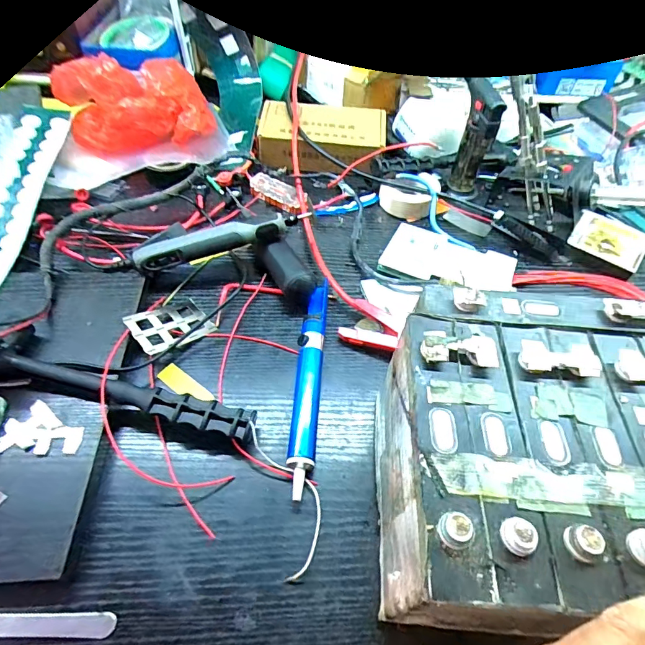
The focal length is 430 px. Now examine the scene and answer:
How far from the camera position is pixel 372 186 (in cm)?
49.9

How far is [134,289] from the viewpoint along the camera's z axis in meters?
0.367

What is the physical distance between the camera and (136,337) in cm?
34.0

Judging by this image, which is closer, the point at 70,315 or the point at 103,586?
the point at 103,586

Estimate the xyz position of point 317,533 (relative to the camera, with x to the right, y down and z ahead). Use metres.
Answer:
(-0.003, 0.132, 0.270)

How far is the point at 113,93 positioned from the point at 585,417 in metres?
0.507

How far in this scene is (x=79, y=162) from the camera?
488 mm

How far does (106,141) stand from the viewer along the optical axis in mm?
482

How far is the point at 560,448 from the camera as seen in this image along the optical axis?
8.51 inches

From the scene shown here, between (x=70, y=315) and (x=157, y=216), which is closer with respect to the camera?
(x=70, y=315)

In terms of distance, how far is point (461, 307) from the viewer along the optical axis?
27.0 cm

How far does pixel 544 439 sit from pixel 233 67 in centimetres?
59.8

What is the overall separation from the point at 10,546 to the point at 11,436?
7.2cm

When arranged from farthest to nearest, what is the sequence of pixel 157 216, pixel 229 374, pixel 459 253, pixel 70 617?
pixel 157 216 → pixel 459 253 → pixel 229 374 → pixel 70 617

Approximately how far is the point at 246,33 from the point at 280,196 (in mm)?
260

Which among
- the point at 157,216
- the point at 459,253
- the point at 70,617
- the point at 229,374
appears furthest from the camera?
the point at 157,216

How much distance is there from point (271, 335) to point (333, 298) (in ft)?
0.236

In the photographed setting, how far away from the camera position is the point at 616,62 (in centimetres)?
59.5

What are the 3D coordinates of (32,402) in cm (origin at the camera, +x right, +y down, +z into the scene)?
(-20.8, 5.8, 31.0)

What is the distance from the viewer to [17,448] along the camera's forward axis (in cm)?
28.3

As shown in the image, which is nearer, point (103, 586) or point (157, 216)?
point (103, 586)

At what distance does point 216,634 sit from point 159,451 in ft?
0.392

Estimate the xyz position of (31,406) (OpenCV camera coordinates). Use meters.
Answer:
(-0.204, 0.059, 0.304)
